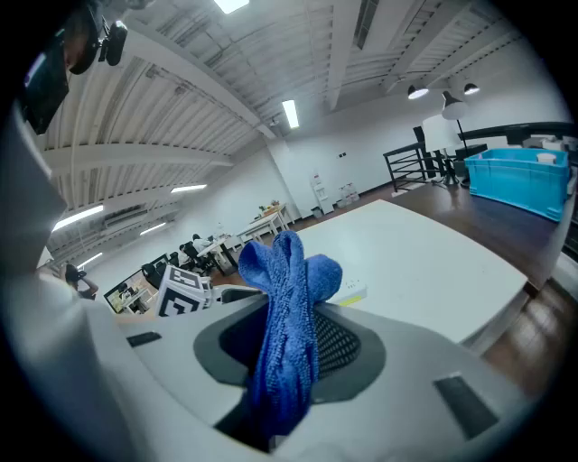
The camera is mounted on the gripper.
Behind the blue cloth at x=288, y=325, at a greater camera distance, sits the point at x=374, y=171, by 352.9 cm.
Behind the point at x=287, y=258, at a greater camera distance, sits the point at x=331, y=236, by 54.4 cm.
Behind the point at x=377, y=325, at a greater camera distance, sits the point at x=381, y=275, by 24.4 cm.
Behind the point at x=263, y=112, at a greater camera distance, sits the point at x=237, y=170, by 166.4 cm.
The segment joining the blue cloth at x=288, y=325 and the point at x=381, y=275 has a length of 32.9 cm.
In the real scene, the point at x=237, y=170 and the point at x=377, y=325 are separated by 494.4 cm, point to point.
As the crow flies, the point at x=374, y=171 to the point at x=331, y=236 is 417.9 cm.
